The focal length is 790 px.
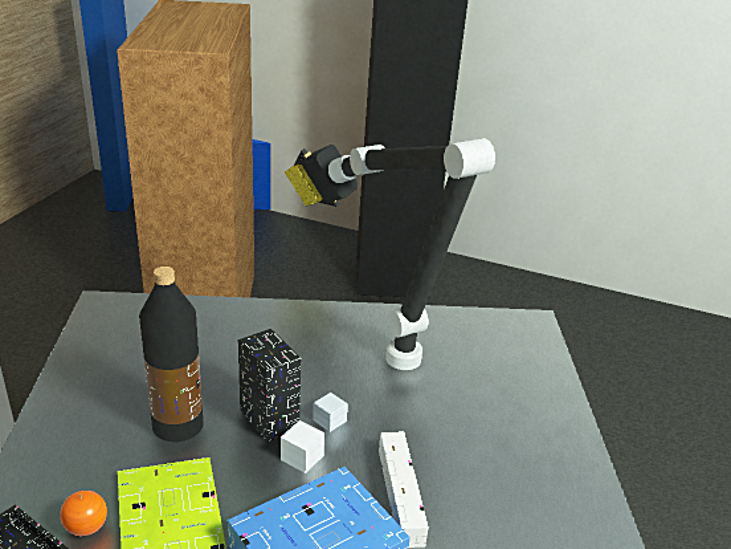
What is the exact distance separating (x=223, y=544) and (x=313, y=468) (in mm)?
213

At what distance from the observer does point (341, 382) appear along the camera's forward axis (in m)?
1.484

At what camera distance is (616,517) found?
4.076ft

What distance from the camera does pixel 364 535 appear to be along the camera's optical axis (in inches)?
43.43

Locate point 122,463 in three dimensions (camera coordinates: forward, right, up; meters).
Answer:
(1.267, -0.398, -0.309)

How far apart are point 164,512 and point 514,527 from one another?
53.6 centimetres

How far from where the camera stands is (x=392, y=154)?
1445 millimetres

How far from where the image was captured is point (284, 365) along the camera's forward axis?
126.9 centimetres

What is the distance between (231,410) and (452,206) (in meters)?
0.531

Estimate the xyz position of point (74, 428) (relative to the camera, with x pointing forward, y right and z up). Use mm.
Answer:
(1328, -499, -264)

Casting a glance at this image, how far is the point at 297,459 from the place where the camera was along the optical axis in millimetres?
1273

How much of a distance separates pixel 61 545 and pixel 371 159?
2.850 ft

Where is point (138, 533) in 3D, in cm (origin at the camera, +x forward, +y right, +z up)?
(113.3, -33.4, -38.0)

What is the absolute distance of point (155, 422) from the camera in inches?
51.56

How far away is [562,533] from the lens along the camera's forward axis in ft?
3.959

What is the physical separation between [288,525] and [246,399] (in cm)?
30.1

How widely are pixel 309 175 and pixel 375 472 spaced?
2.312 feet

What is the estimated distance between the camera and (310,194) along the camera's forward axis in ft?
5.850
